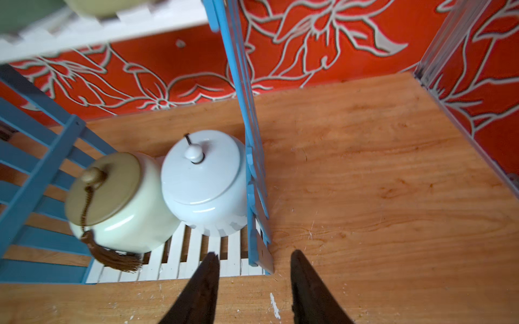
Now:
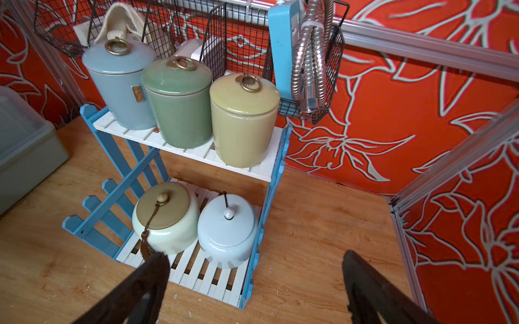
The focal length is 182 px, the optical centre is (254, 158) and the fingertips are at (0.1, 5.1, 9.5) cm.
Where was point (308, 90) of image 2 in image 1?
out of view
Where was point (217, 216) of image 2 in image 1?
[181, 165]
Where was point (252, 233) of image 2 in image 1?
[242, 168]
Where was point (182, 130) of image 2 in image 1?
out of view
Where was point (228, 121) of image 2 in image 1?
out of view
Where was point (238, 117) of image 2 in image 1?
out of view
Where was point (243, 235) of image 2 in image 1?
[229, 175]
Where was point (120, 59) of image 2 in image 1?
out of view
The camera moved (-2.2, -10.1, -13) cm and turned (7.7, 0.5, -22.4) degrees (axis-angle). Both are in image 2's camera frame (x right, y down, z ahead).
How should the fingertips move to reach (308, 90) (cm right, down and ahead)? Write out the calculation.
Same point in image 1: out of view, so can't triangulate
Depth by eye ≈ 23.3 cm
Right of the camera ≈ 7.0 cm
Down from the camera ≈ -8.1 cm
Offset = (right, down, depth) − fingertips = (7.0, -8.1, 23.3) − (0.1, 5.1, 9.5) = (6.9, -13.2, 13.8) cm
Between the fingers? no
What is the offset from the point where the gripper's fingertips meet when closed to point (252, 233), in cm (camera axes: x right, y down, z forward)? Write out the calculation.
Same point in image 1: (242, 168)
Lens distortion: small, but non-square pixels can throw off triangulation
Depth by eye ≈ 34.5 cm
Right of the camera ≈ -0.3 cm
Down from the camera ≈ 13.3 cm
Offset = (right, down, depth) − fingertips = (-0.3, 13.3, 34.5) − (0.1, 5.1, 9.5) = (-0.4, 8.2, 25.0) cm
Between the fingers? no
